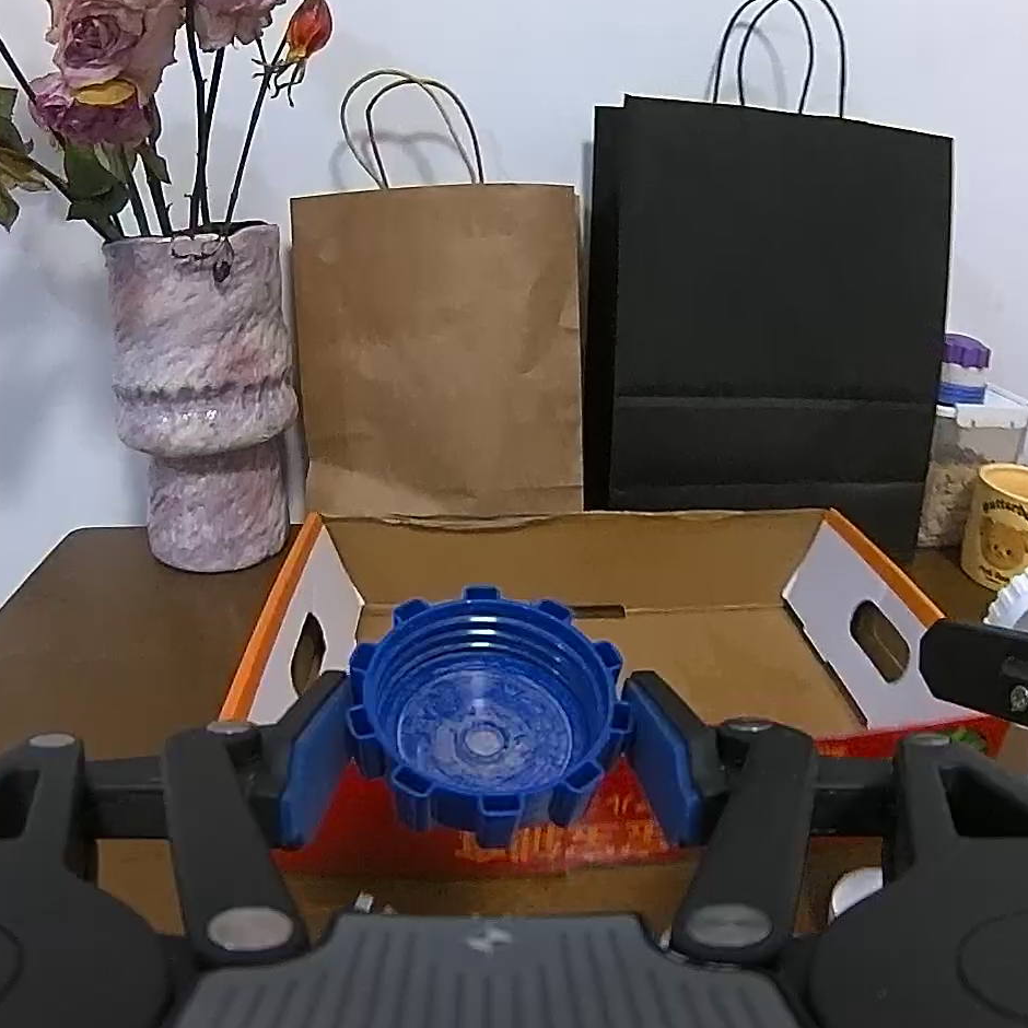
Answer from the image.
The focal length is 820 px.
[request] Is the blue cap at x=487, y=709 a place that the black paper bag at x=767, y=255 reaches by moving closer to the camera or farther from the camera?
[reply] closer
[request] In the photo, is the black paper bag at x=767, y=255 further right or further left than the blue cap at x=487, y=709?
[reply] right
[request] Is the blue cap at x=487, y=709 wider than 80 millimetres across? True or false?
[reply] false
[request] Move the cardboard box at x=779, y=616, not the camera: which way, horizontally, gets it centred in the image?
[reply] left
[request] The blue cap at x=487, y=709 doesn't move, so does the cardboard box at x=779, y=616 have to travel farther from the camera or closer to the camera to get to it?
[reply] closer
